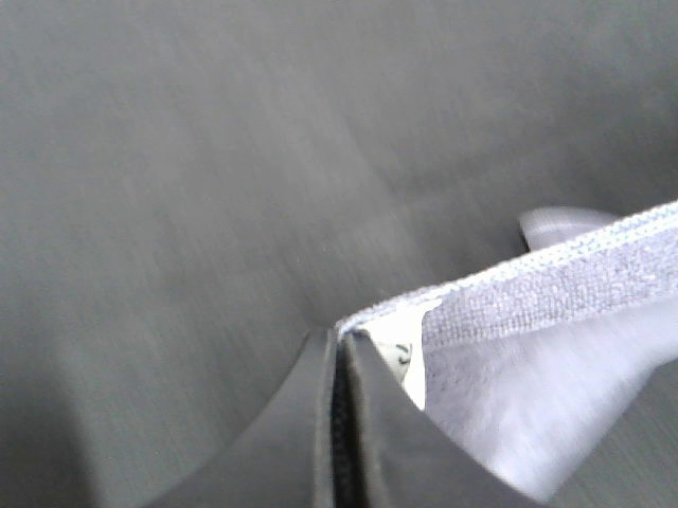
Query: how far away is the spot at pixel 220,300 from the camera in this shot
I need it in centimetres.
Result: 38.9 centimetres
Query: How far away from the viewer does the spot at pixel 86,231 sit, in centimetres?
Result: 41.1 centimetres
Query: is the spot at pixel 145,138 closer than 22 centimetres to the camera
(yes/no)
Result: no
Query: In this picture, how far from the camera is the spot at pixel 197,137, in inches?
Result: 17.9 inches
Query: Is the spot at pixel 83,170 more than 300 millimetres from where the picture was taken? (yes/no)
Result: yes
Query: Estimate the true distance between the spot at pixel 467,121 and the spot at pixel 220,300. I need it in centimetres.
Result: 26.7 centimetres
